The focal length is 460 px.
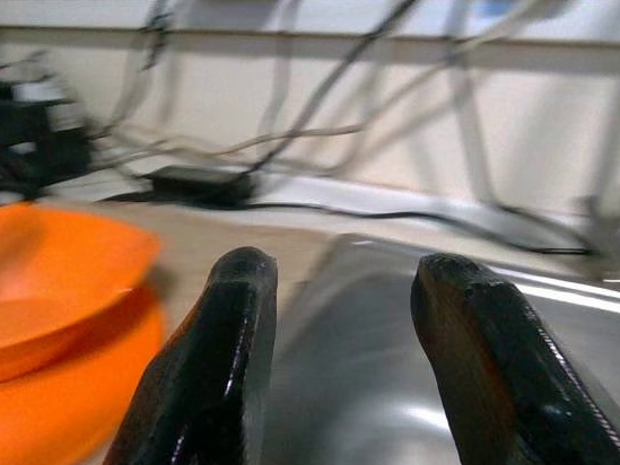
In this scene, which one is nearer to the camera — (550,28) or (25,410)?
(25,410)

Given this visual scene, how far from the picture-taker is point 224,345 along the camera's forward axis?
0.064m

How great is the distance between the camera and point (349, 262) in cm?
42.8

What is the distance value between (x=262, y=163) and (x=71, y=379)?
0.345 metres

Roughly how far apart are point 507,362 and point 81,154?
70.1 centimetres

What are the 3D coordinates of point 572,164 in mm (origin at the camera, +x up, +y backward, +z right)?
(68, -444, 260)

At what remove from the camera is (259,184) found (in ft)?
1.835

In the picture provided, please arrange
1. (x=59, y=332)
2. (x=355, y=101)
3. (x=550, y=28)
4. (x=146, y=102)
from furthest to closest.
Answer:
(x=146, y=102) → (x=355, y=101) → (x=550, y=28) → (x=59, y=332)

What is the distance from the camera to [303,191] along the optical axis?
56.7 centimetres

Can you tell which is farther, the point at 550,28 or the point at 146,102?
the point at 146,102

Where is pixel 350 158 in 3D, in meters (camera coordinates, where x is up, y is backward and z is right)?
(0.089, -0.540, 0.049)

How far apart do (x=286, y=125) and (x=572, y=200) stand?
1.058 ft

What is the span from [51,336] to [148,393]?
208 millimetres

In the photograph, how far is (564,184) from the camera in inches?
17.89

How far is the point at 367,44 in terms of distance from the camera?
472 millimetres

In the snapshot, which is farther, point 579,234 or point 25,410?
point 579,234

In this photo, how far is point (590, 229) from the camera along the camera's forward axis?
449 millimetres

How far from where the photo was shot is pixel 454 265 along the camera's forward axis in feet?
0.291

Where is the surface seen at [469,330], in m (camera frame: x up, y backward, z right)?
(-0.016, -0.073, 0.026)

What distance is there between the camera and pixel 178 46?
0.572 meters

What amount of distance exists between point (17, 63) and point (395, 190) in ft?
2.035

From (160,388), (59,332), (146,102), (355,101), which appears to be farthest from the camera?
(146,102)

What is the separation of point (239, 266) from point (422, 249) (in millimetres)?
385
